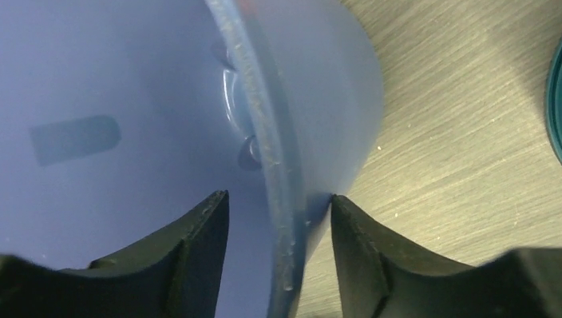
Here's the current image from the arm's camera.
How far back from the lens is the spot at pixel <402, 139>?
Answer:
Roughly 33 centimeters.
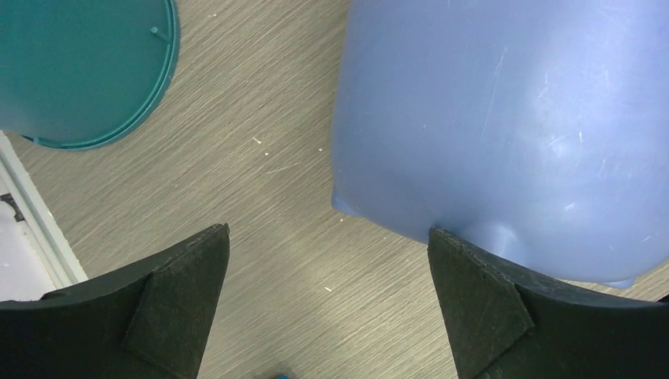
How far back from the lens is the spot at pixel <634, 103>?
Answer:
Roughly 11 centimeters.
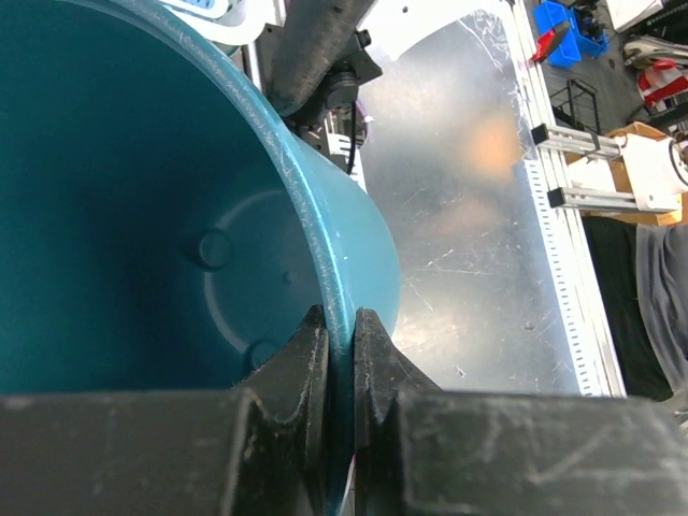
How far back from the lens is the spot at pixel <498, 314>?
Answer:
Roughly 63 centimeters.
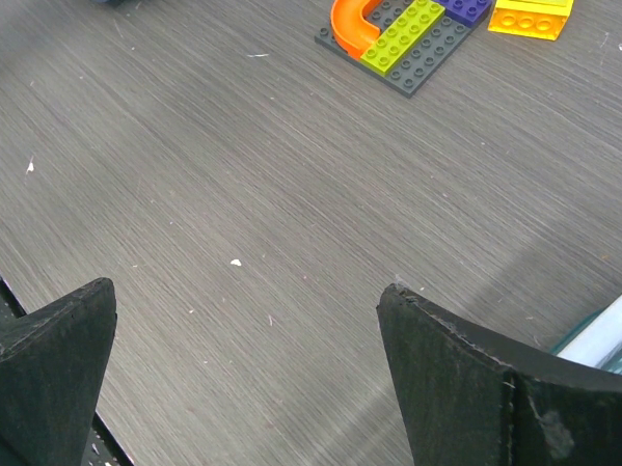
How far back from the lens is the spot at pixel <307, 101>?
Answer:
Roughly 48 centimeters.
